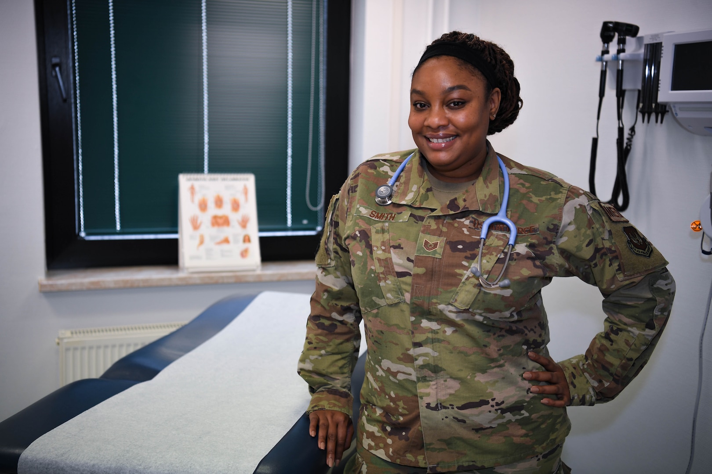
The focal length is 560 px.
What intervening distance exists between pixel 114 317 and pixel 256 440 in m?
1.49

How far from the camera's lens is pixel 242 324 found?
78.9 inches

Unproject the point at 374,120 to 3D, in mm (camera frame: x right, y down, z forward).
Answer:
(84, -538, 2576)

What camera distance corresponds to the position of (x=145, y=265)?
2645 mm

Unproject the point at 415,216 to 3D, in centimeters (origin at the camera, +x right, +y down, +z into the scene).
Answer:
(12, -4, 112)

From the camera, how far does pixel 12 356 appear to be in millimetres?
2340

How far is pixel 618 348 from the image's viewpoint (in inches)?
46.3

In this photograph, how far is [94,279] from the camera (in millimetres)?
2385

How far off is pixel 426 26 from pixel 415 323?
177 centimetres

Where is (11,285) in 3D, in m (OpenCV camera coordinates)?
(-1.42, 0.20, 2.31)

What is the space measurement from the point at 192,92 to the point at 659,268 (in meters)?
2.15

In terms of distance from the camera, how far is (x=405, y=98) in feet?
8.41

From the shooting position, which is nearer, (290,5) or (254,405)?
(254,405)

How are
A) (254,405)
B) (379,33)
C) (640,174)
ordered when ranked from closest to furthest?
(254,405) < (640,174) < (379,33)

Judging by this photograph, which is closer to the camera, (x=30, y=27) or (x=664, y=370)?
(x=664, y=370)

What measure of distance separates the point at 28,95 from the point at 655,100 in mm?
2257

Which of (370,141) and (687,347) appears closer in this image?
(687,347)

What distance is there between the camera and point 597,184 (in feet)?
6.13

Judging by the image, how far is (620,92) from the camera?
167 cm

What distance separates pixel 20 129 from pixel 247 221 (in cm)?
99

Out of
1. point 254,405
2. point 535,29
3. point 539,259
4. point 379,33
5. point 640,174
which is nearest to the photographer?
point 539,259

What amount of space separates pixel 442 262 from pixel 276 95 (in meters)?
1.87

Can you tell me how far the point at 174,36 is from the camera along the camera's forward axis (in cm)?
255
